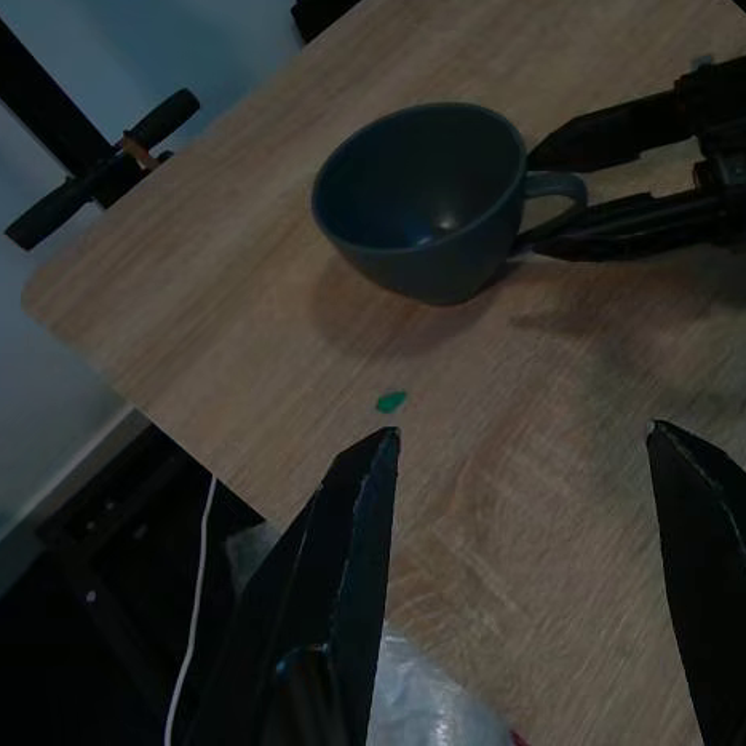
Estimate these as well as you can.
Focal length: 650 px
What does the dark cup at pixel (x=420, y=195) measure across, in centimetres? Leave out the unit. 9.4
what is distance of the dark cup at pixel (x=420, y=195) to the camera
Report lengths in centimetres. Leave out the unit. 34.1
